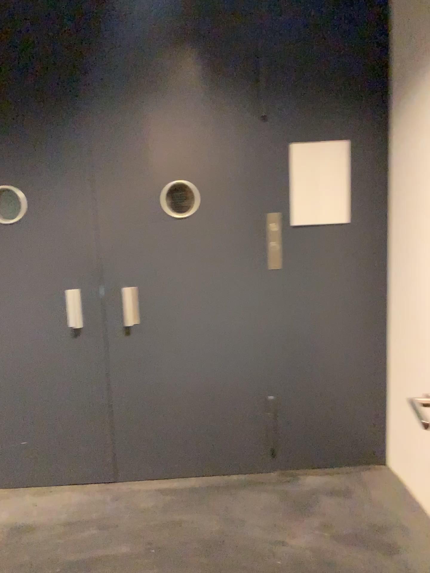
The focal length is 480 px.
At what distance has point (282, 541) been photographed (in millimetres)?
2041

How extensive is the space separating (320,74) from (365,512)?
2.02 m

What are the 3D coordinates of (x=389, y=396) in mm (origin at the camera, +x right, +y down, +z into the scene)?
(915, 586, 2510)

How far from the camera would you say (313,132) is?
2281 millimetres

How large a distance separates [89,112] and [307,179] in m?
1.08

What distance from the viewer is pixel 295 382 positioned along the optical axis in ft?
8.24

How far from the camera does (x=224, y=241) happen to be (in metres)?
2.37

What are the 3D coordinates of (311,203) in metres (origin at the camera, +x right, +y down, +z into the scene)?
(0.47, -0.40, 2.35)

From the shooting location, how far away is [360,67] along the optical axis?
2.23 meters

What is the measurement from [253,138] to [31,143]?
3.44 feet

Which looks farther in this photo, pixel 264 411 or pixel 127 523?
pixel 264 411

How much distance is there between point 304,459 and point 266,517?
0.48 m

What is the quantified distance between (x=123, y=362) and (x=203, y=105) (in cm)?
133

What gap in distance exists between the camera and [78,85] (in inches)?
87.0

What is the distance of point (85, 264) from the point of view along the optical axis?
2352mm

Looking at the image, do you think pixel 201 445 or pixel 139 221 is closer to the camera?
pixel 139 221

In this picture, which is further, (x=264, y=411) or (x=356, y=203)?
(x=264, y=411)

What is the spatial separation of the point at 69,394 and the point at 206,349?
740 mm

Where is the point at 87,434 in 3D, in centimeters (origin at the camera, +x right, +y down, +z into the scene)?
(-67, 78, 250)

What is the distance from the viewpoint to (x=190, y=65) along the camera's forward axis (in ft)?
7.24

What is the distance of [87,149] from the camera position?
2.27 metres
